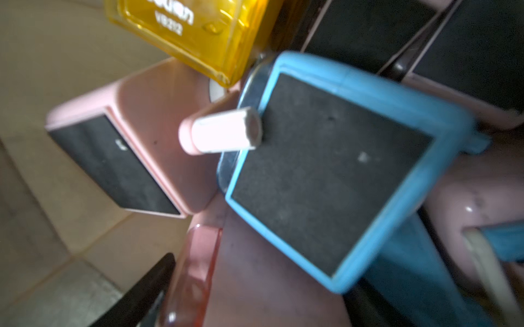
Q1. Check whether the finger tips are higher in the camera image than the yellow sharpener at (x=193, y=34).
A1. No.

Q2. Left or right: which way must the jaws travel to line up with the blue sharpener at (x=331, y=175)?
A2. Confirmed: right.

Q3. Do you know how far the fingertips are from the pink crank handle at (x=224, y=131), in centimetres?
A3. Close to 7.1 centimetres.

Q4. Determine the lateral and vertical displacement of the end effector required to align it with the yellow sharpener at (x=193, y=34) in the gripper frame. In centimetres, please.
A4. The gripper should go 2.3 centimetres to the left and 9.6 centimetres up.

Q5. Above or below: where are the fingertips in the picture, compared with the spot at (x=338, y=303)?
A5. In the picture, the fingertips are above the spot at (x=338, y=303).

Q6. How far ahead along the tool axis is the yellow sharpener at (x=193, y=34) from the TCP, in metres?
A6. Something like 0.016 metres.

